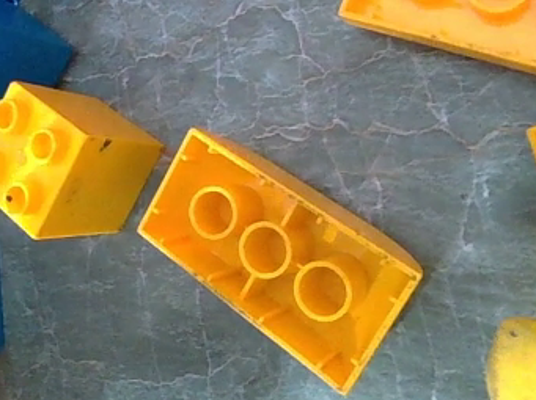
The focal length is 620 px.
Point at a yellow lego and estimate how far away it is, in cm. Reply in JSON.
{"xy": [63, 162], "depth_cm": 15.8}
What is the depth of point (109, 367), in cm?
18.8
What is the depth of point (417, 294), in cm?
14.6
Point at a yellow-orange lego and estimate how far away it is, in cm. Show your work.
Position in the image: (307, 272)
Opposite edges: (162, 183), (388, 330)
Apparent span = sqrt((388 - 162)^2 + (330 - 183)^2) = 270 px
True span: about 6.3 cm
Depth = focal length * true span / apparent span = 620 * 6.3 / 270 = 14.5 cm
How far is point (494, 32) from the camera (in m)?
0.136
